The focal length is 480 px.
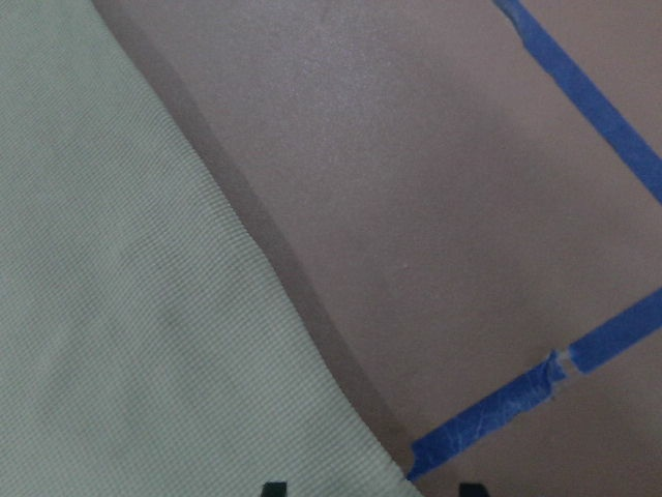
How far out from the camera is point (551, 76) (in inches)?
6.78

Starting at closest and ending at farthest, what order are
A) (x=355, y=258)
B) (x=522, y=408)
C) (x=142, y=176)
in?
1. (x=522, y=408)
2. (x=355, y=258)
3. (x=142, y=176)

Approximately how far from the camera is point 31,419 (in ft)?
0.598

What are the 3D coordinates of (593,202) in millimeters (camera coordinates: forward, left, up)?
(161, -88, 15)

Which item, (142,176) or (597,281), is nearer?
(597,281)

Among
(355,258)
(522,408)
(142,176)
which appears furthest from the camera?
(142,176)

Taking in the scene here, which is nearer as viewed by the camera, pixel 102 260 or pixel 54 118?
pixel 102 260

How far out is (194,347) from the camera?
173 mm

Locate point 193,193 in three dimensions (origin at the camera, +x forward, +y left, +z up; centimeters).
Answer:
(18.4, 5.3, 2.1)

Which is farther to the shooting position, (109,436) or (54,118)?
(54,118)

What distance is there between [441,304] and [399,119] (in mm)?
71

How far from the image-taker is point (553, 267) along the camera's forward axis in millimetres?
159

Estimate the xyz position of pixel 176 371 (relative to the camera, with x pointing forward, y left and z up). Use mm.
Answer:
(172, 56, -45)

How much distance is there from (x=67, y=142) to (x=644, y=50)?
0.228 metres

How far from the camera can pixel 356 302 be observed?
0.169 meters

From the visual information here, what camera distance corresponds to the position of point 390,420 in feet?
0.523

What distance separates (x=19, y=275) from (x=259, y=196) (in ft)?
0.348

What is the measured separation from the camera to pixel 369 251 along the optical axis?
0.566 ft

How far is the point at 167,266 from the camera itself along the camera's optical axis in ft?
0.597

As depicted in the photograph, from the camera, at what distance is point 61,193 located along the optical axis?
0.200m

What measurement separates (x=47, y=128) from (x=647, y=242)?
239 millimetres

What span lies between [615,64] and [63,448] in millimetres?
244

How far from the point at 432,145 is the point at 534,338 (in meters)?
0.076
